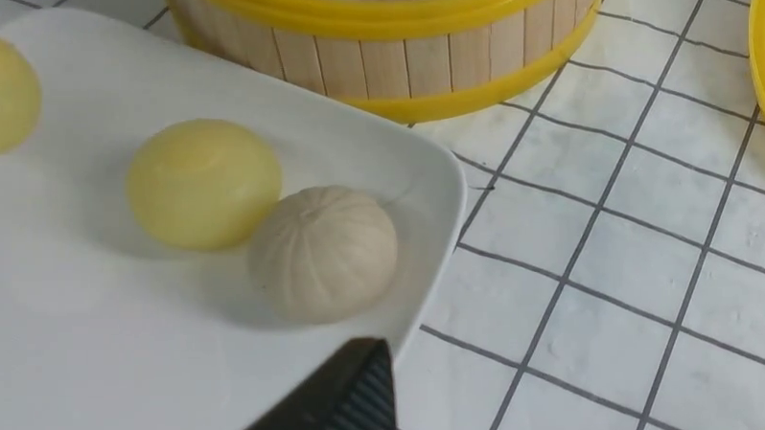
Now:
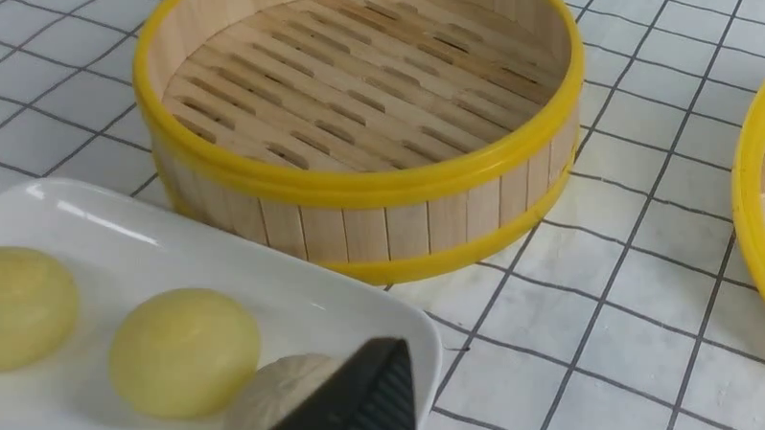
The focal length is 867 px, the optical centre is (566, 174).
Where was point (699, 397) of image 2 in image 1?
[729, 238]
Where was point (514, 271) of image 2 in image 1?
[539, 112]
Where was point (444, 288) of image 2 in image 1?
[468, 127]
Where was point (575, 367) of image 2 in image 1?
[603, 207]
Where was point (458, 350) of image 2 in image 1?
[483, 189]
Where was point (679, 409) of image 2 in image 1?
[708, 249]
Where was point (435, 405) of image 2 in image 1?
[460, 242]
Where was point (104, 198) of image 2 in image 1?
[113, 29]
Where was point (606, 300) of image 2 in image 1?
[634, 141]
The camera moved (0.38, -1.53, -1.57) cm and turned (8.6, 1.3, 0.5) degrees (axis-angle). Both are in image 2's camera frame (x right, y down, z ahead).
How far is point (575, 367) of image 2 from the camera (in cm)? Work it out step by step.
Same point in image 1: (603, 207)
Lens distortion: small
Without the rotation = (603, 207) rotated by (-8.6, -1.3, -0.5) degrees = (585, 339)
Shift in y = 339 - 367 = -28 px
Pixels from centre = 339 - 174 = 165 px
Depth = (focal length * move down - pixels from centre * move ahead) / shift = (867 * (-1.53) - 165 * (-1.57)) / (-28) = (-1326.51 - (-259.05)) / (-28) = -1067.46 / (-28) = 38.1 cm
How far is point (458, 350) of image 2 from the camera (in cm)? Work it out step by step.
Same point in image 1: (483, 189)
Lens distortion: small
Without the rotation = (483, 189) rotated by (-8.6, -1.3, -0.5) degrees = (462, 322)
Shift in y = 322 - 350 = -28 px
Pixels from centre = 322 - 174 = 148 px
Depth = (focal length * move down - pixels from centre * move ahead) / shift = (867 * (-1.53) - 148 * (-1.57)) / (-28) = (-1326.51 - (-232.36)) / (-28) = -1094.15 / (-28) = 39.1 cm
